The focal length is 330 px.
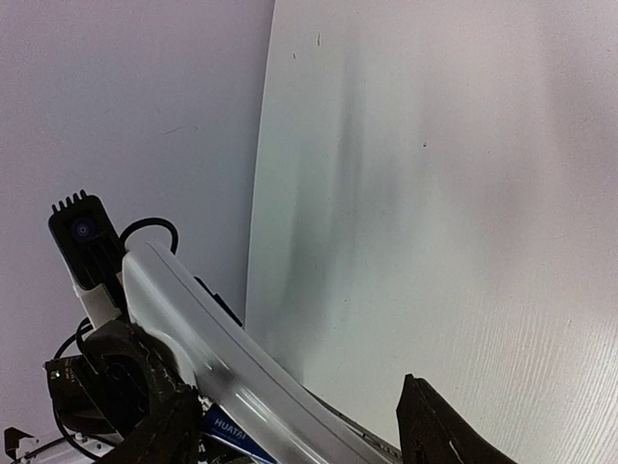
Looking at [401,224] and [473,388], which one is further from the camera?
[401,224]

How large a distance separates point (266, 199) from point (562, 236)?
431 mm

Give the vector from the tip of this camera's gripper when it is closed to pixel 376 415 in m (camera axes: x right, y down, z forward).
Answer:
(0.088, 0.163, 0.252)

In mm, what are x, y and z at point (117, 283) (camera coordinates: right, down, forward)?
(-111, 31, 177)

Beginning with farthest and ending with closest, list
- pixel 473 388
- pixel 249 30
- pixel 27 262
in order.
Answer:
1. pixel 249 30
2. pixel 27 262
3. pixel 473 388

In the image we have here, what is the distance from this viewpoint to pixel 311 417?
0.281 ft

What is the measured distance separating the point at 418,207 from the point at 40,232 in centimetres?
52.7

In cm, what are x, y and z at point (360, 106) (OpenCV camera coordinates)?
(7.0, -15.1, 37.7)

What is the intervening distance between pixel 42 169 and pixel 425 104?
533 millimetres

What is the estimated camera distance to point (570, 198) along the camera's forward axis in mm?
196

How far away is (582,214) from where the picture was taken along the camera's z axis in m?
0.187

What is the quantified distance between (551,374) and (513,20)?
0.307 metres

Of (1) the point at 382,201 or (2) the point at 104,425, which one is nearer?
(2) the point at 104,425

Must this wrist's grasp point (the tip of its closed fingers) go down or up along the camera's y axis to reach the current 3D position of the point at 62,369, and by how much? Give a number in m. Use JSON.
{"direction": "down", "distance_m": 0.056}

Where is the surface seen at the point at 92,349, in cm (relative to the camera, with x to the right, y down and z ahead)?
(-10.6, 5.9, 13.8)

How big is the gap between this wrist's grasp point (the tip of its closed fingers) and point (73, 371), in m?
0.136

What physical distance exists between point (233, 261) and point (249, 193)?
13.2 centimetres

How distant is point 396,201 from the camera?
0.336 m

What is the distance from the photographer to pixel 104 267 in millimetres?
169

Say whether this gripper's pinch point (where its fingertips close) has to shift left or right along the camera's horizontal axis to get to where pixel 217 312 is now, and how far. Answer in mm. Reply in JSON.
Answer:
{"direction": "left", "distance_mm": 25}

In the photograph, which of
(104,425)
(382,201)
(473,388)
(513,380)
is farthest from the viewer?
(382,201)

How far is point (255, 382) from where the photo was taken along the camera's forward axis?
0.286 ft

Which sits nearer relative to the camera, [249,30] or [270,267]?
[270,267]

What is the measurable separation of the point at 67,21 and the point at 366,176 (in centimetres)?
54.4

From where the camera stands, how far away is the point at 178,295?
0.319 feet

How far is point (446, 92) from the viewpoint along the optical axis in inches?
11.15

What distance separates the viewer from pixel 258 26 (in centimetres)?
59.8
